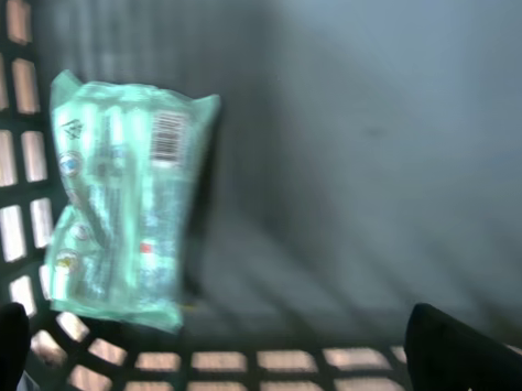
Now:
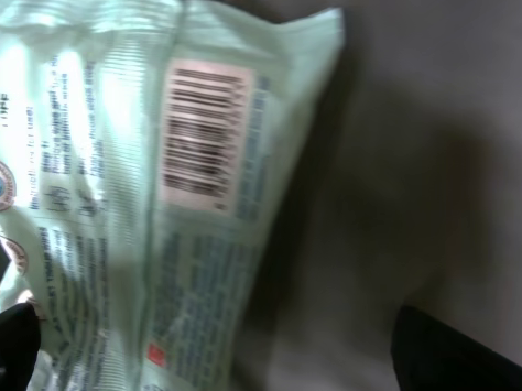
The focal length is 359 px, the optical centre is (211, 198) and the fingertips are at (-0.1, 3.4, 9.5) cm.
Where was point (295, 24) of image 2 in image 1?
[201, 99]
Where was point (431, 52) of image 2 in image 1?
[252, 111]
